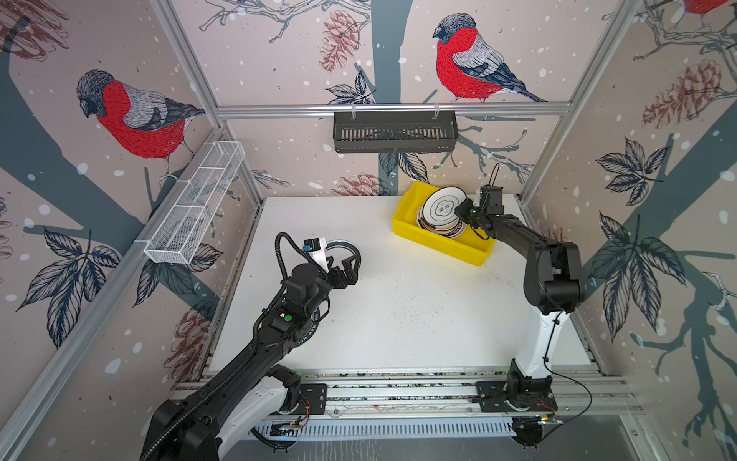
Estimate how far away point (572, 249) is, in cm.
56.3
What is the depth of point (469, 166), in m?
1.187
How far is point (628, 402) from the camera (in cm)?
74.4
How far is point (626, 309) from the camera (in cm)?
75.6
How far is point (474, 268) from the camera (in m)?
1.016
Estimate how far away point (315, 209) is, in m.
1.239
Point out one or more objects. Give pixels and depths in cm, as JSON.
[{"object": "aluminium mounting rail", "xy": [399, 395], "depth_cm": 76.3}]
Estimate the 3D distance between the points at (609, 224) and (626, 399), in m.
0.470
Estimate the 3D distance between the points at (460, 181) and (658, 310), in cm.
72.8
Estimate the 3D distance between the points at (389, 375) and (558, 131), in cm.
102.1
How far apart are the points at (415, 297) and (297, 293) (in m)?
0.478
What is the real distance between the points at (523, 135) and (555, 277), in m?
0.711
